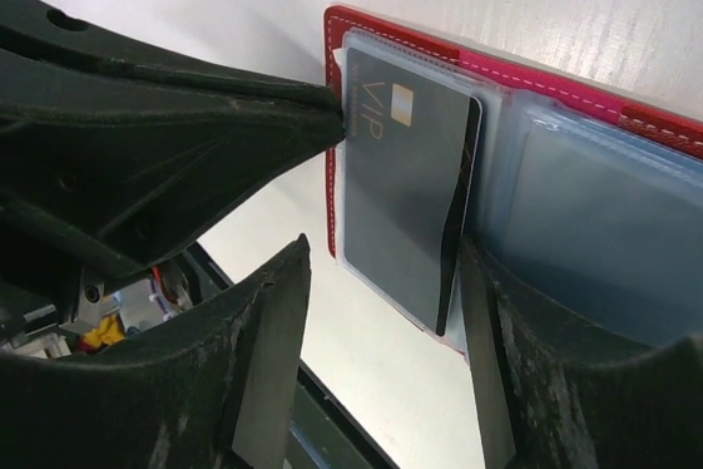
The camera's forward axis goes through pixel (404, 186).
What would the camera-frame (x right, y down, z forward) coordinates of the black card be, in inches, if you shifted the origin to the gripper's fingertips? (0.3, -1.4, -0.3)
